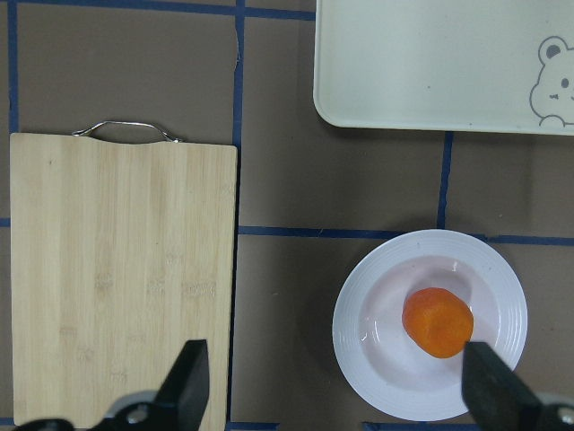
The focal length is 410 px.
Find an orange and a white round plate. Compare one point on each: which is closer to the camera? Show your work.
Orange: pixel (437, 318), depth ~ 43.1 cm
White round plate: pixel (411, 385), depth ~ 49.2 cm
Depths: 43.1 < 49.2
Answer: orange
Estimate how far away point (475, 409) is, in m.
0.14
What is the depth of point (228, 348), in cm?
48.0
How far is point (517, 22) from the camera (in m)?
0.47
